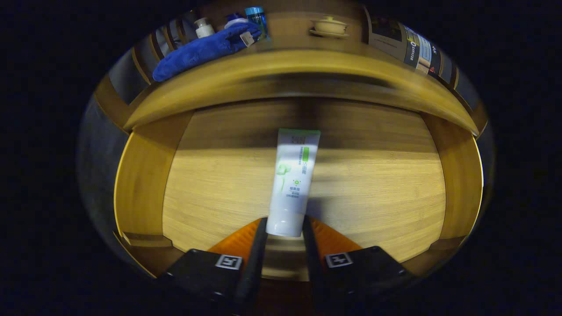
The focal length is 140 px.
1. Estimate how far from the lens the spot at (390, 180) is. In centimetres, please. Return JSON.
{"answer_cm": 16.2}
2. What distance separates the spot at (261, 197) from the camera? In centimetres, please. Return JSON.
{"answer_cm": 17.5}
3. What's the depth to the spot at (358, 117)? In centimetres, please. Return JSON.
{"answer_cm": 19.8}
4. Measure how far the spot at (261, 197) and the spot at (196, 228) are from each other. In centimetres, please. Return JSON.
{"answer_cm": 12.7}
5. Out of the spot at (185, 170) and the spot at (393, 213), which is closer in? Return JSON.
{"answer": "spot at (393, 213)"}
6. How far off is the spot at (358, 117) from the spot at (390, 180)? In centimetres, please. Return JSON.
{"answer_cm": 12.1}
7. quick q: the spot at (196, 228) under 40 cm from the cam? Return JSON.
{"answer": true}
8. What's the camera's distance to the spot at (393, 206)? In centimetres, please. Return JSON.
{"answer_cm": 14.9}
